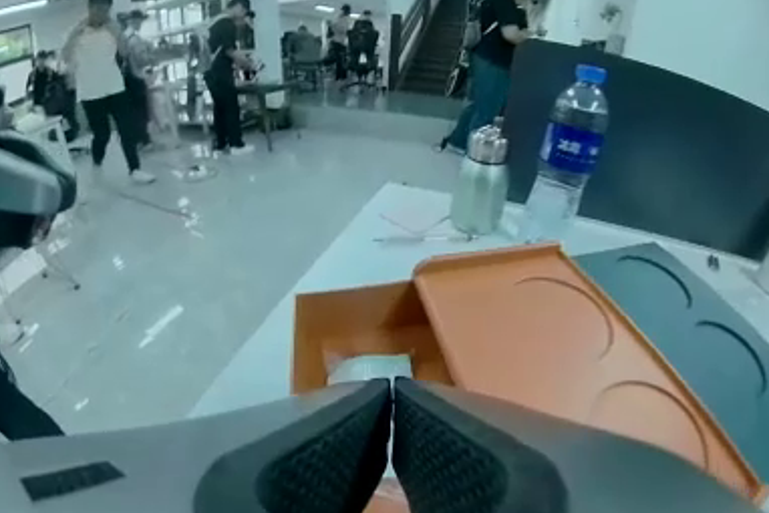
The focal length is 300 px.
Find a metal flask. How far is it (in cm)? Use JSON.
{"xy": [482, 182], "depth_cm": 37.1}
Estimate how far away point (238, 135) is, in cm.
273.7
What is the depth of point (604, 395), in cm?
14.1
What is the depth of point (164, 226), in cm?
165.5
